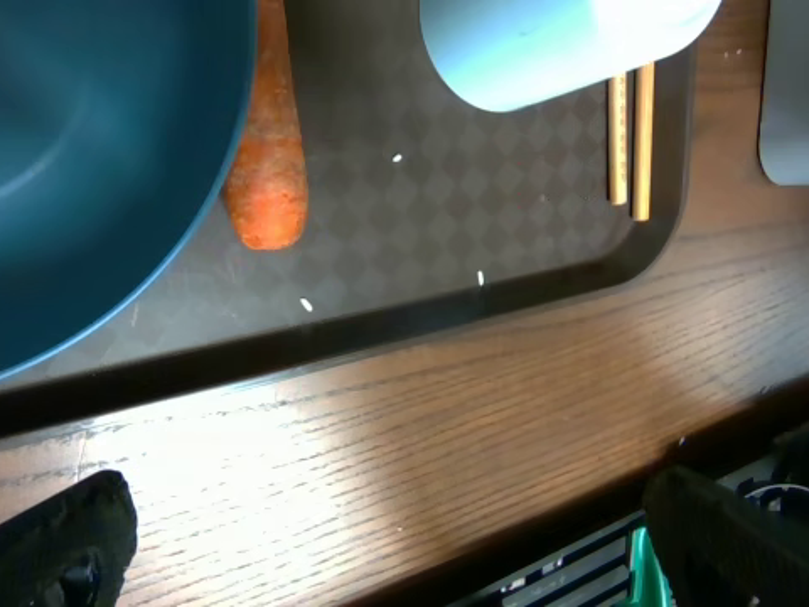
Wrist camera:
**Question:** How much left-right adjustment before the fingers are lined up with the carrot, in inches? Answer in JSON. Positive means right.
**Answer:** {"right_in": -1.5}

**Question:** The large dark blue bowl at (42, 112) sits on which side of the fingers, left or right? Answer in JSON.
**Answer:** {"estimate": "left"}

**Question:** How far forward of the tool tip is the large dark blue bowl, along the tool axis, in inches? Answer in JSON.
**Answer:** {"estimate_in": 4.2}

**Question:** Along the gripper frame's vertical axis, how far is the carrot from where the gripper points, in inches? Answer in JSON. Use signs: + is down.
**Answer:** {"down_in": -1.3}

